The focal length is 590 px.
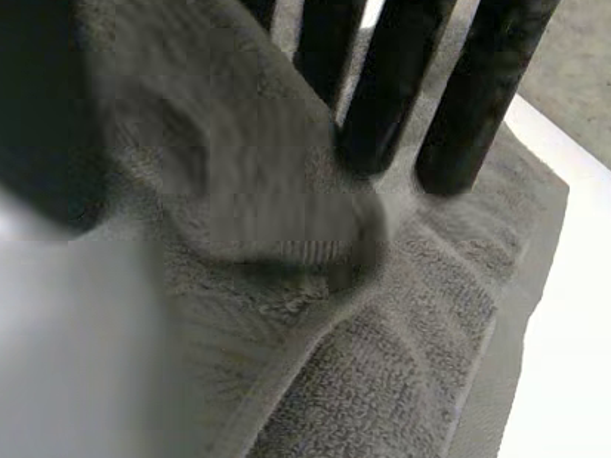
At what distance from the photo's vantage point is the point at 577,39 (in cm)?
61.4

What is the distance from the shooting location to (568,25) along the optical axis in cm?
61.5

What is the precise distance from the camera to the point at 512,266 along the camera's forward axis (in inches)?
11.16

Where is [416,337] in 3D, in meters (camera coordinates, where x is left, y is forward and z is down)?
(-0.037, 0.201, 0.036)

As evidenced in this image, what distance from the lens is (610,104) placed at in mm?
613

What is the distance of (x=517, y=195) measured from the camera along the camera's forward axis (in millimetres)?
352

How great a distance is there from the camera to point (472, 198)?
312mm

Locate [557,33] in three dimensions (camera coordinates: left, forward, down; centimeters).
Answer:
(-26.0, 62.1, -20.4)

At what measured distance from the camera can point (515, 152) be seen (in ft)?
1.326

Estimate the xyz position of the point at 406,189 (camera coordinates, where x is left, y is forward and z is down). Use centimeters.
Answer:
(-4.7, 28.3, -1.9)

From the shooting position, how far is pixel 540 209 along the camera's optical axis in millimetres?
361

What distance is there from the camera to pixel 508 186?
35.2 cm
